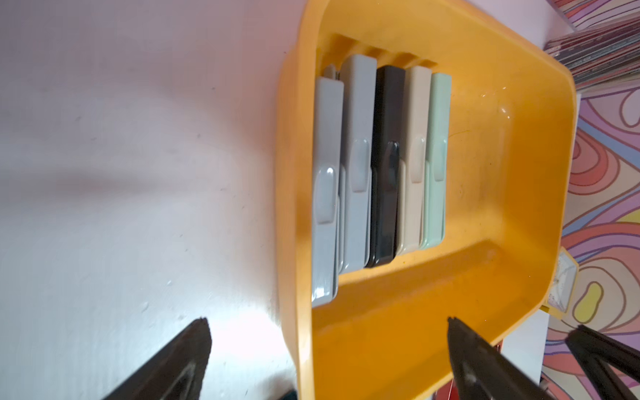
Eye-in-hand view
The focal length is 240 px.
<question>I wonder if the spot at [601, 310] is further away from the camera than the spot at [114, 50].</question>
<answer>yes</answer>
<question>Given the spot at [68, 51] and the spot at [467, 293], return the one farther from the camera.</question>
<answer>spot at [467, 293]</answer>
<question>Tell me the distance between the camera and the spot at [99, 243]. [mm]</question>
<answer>128</answer>
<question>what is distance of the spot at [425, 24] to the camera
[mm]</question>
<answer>151</answer>
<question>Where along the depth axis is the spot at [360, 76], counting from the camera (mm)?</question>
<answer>155</answer>
